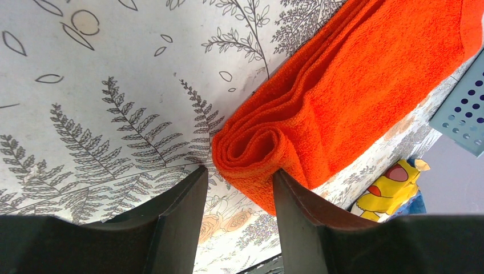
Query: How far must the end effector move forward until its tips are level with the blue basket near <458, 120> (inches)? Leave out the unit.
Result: 7
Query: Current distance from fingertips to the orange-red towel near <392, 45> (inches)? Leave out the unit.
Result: 5
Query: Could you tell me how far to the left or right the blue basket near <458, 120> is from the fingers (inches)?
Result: right: 13
